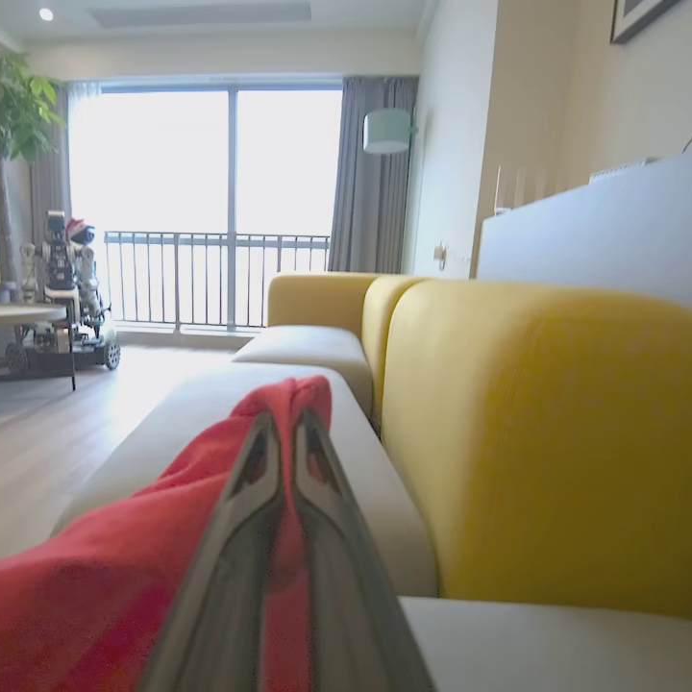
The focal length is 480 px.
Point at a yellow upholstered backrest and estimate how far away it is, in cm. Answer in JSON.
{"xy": [564, 402], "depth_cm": 50.8}
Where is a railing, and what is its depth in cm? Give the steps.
Pixel: (180, 282)
Edge pixels: (212, 327), (214, 233)
Apparent span = √((214 - 212)² + (327 - 233)²) = 94 px
Physical span ≈ 69.0 cm
Distance from the camera = focal length × physical span / apparent span = 480 × 69.0 / 94 = 352.3 cm
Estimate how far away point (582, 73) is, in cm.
144.3
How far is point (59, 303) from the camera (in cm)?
256.5
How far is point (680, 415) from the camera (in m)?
0.470
